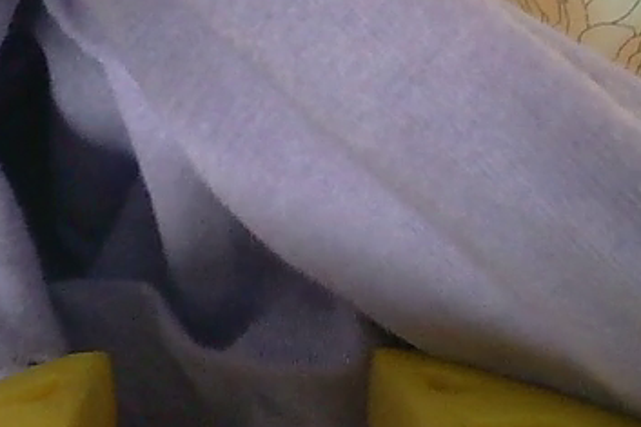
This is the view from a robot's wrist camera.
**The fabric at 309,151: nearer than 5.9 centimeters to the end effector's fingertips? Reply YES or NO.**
YES

